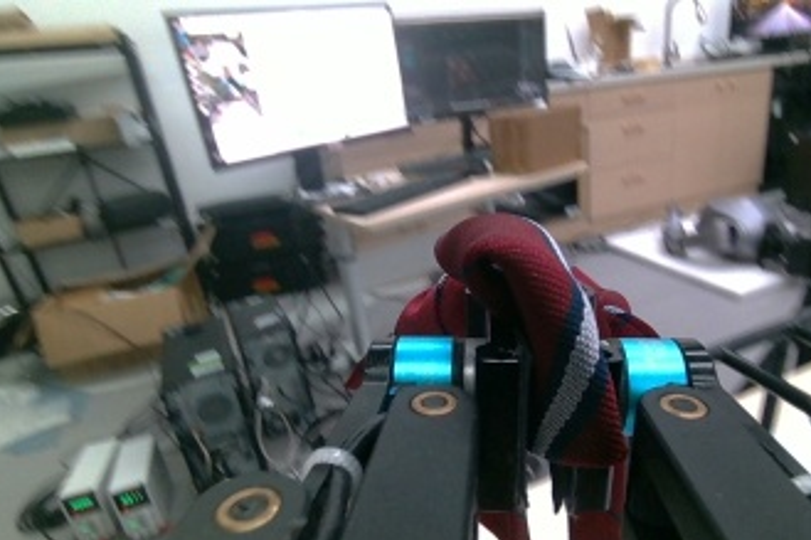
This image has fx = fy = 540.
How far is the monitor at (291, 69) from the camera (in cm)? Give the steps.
True span: about 57.7 cm
Edge pixels: (189, 92), (394, 48)
Span in pixels = sqrt((394 - 189)^2 + (92 - 48)^2) = 210 px
Distance = focal length * true span / span in pixels = 540 * 57.7 / 210 = 148.4 cm
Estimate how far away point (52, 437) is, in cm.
174.1
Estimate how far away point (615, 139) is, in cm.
285.4
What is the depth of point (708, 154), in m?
3.140
